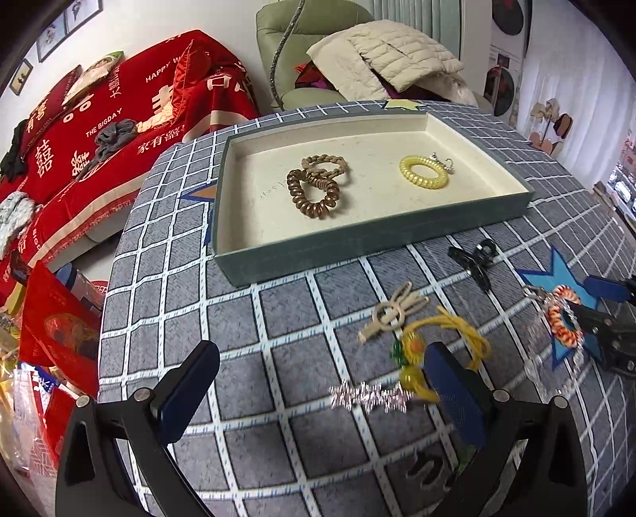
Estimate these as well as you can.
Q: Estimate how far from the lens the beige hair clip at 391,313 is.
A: about 14.5 centimetres
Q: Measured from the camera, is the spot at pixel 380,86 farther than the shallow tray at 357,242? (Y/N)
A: Y
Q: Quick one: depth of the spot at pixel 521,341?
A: about 12.3 centimetres
